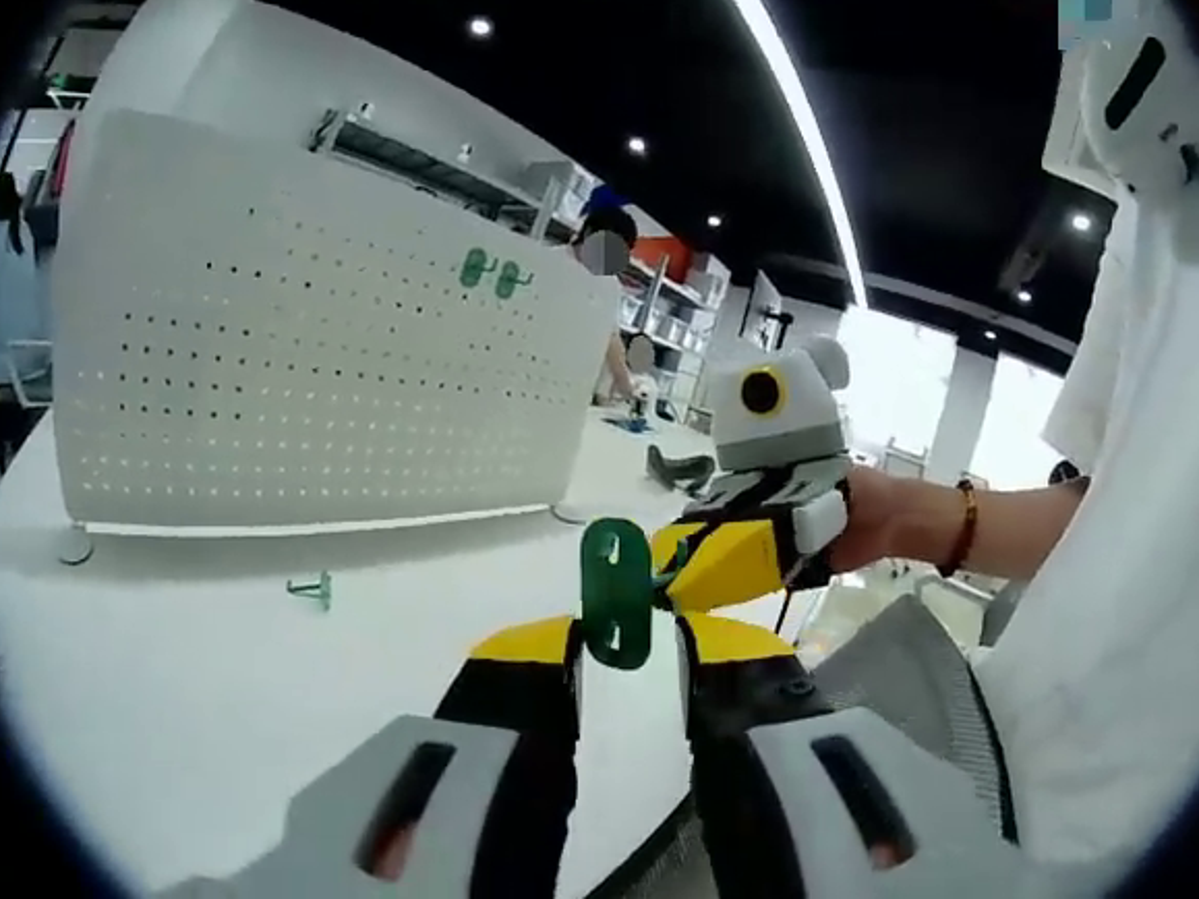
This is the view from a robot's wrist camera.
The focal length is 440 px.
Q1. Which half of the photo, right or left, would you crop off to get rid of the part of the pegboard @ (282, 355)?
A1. left

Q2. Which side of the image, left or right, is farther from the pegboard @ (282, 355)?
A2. right

